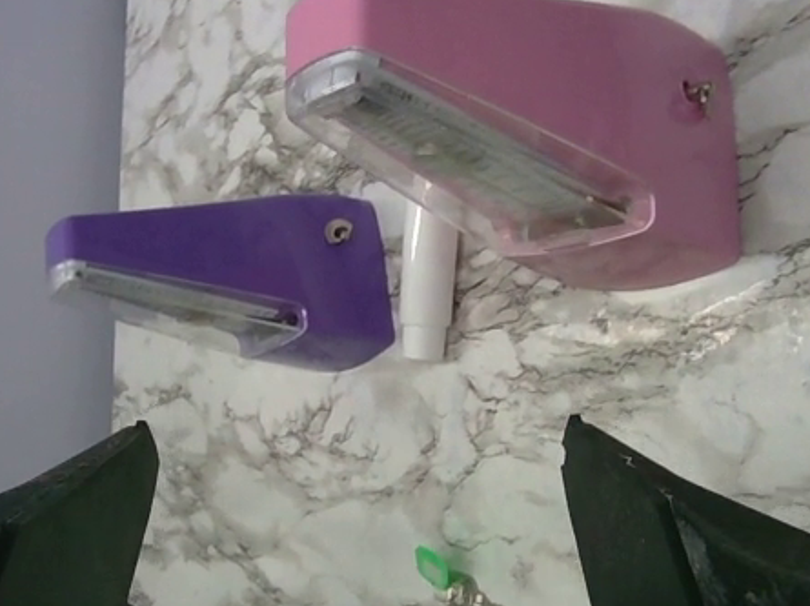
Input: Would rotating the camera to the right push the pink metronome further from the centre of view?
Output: no
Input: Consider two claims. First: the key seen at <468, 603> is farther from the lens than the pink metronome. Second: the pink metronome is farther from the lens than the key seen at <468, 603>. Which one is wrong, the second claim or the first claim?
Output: the second claim
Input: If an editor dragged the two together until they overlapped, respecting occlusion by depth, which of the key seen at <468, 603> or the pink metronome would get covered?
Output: the key
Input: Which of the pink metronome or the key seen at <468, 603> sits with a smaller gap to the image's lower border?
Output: the key
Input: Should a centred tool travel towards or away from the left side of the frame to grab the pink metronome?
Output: away from
